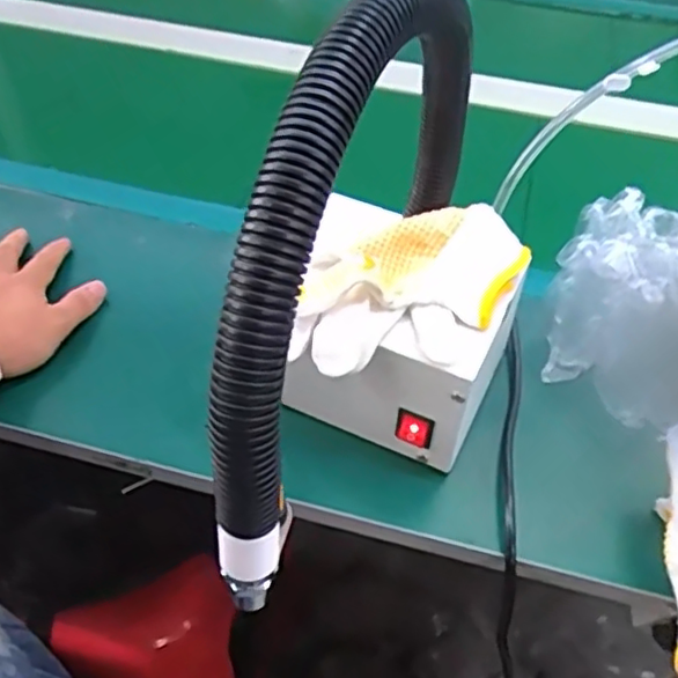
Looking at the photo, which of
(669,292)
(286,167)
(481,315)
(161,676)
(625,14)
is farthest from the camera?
(625,14)

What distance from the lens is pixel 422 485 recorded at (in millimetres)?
515

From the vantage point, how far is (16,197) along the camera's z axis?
27.94 inches

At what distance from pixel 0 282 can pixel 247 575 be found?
36.5 cm

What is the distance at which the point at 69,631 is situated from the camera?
0.681m

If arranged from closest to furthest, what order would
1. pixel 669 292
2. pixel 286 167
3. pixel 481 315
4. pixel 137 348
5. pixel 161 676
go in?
1. pixel 286 167
2. pixel 481 315
3. pixel 669 292
4. pixel 137 348
5. pixel 161 676

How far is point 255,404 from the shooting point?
27.0cm

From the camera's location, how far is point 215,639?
0.722 m

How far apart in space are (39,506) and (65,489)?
2.9 centimetres

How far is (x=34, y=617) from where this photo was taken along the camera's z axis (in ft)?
2.237

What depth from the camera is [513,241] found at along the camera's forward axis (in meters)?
0.479

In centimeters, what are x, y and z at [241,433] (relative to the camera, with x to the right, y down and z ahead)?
(-3.7, 3.6, 27.4)

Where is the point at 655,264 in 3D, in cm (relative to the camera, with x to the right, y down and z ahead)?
(22.9, -5.4, 52.0)

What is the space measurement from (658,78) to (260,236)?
1.329 metres

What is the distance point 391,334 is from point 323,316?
4.4 cm

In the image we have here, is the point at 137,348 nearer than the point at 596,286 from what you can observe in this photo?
No

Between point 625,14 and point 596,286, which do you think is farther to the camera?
point 625,14

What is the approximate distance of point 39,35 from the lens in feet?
3.719

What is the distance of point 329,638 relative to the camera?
1.036 metres

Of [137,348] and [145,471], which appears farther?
[137,348]

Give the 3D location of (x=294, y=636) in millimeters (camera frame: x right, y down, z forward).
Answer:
(-63, 422, 1032)

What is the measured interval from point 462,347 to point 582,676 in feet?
2.514

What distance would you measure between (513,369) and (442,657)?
62.8cm
